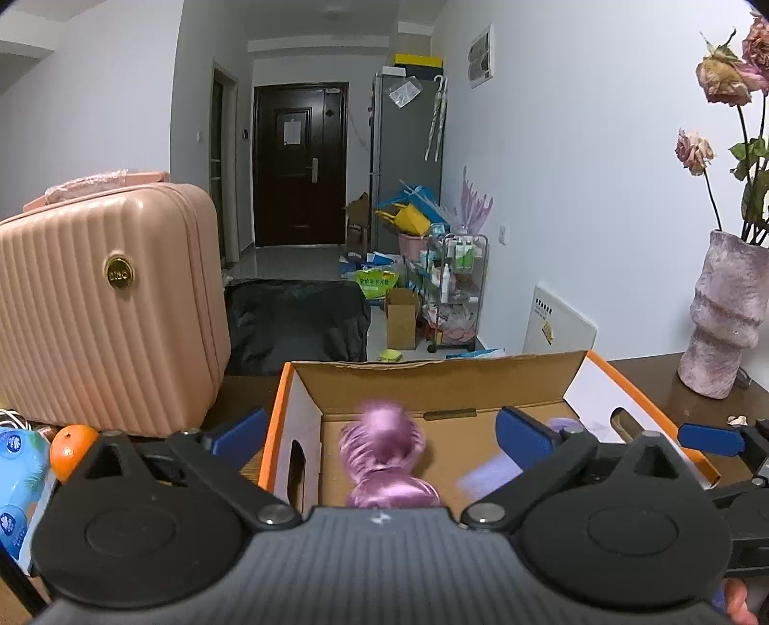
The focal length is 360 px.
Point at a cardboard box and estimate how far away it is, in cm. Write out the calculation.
Location: (402, 305)
Edge pixels: (386, 318), (416, 318)
Size in pixels = 416 − 386 = 30 px
Actual size ≈ 16.9 cm
Depth = focal length × actual size ÷ size in pixels = 360 × 16.9 ÷ 30 = 202.8 cm
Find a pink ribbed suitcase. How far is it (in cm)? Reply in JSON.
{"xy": [116, 337], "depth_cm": 24.0}
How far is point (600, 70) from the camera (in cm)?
77.9
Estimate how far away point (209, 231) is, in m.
0.318
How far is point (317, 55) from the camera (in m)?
3.543
